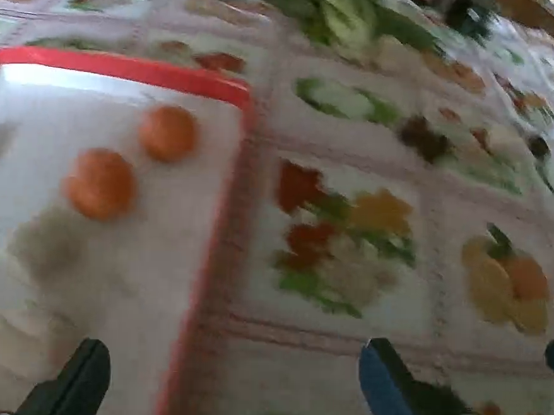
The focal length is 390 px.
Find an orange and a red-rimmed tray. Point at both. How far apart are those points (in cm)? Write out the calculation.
Orange: pixel (167, 133), depth ≈ 20.3 cm
Red-rimmed tray: pixel (23, 84), depth ≈ 24.3 cm
Gap across the image ≈ 13.4 cm
Depth gap = 24.3 - 20.3 = 4.0 cm
Total distance = √(gap across the image² + depth gap²) = √(13.4² + 4.0²) = 14.0 cm
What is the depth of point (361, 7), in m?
0.302
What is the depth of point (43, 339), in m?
0.135
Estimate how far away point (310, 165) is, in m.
0.234
